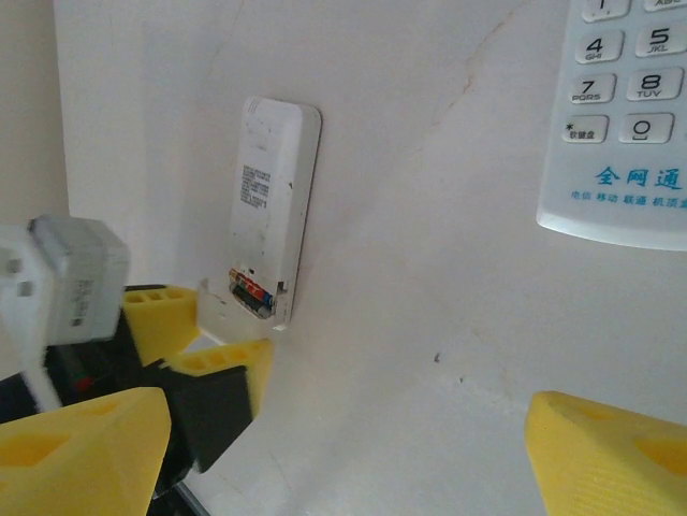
For this image, determine the depth of the spot at pixel (590, 145). A rough figure will do. Use a full sentence.
Answer: The spot at pixel (590, 145) is at a depth of 4 inches.
Work out which of the spot at pixel (653, 400) and the spot at pixel (327, 320) is closer to the camera. Use a full sentence.
Answer: Measured from the camera, the closer of the spot at pixel (653, 400) and the spot at pixel (327, 320) is the spot at pixel (653, 400).
The spot at pixel (235, 455): how much farther than the spot at pixel (259, 402)? A rough figure will do. Use a full sentence.
Answer: The depth of the spot at pixel (235, 455) exceeds that of the spot at pixel (259, 402) by 4 inches.
Depth check: which is nearer the camera, the spot at pixel (624, 101) or the spot at pixel (476, 343)? Use a full sentence.
Answer: The nearer to the camera, of the spot at pixel (624, 101) and the spot at pixel (476, 343), is the spot at pixel (624, 101).
